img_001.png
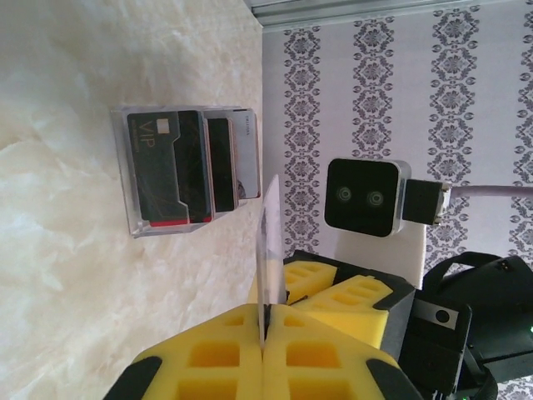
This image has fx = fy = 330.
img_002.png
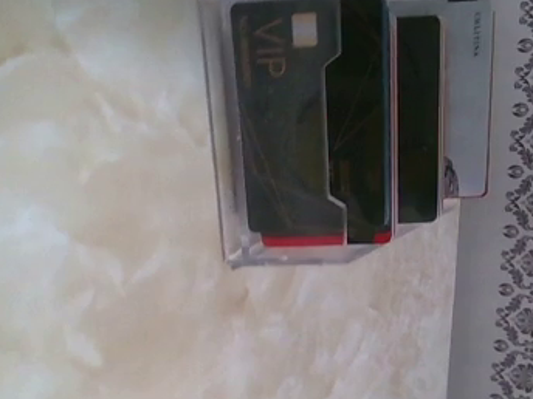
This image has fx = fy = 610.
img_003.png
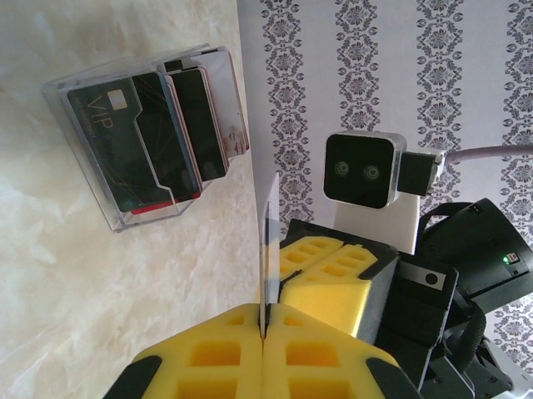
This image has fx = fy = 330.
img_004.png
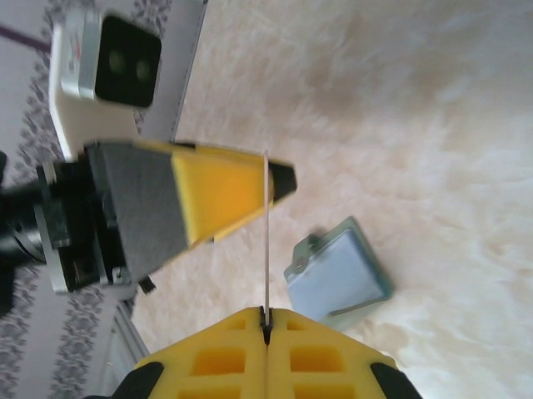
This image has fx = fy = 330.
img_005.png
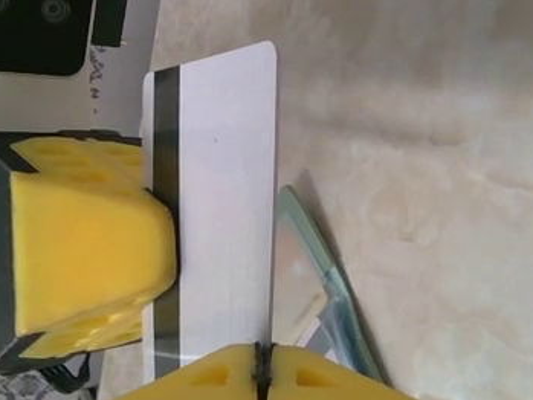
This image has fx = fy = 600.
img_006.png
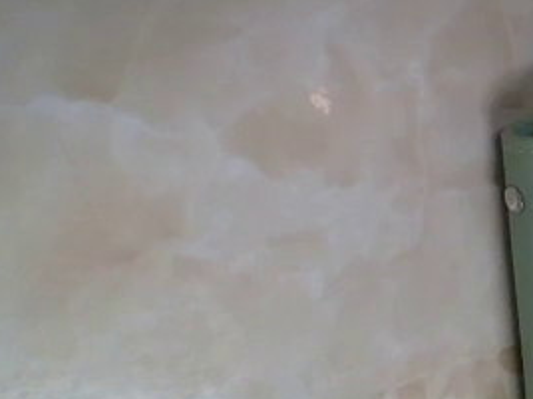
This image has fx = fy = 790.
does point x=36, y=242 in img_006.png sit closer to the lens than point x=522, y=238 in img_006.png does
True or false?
True.
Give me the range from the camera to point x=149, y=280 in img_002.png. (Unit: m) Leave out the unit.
0.209
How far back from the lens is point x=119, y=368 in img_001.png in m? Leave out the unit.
0.260
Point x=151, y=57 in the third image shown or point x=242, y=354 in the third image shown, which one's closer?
point x=242, y=354 in the third image shown
